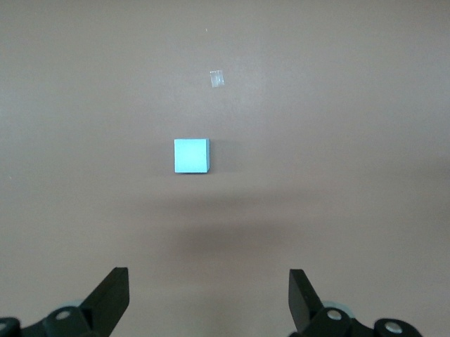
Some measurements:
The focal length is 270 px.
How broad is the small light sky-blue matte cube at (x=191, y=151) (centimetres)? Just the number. 6.2
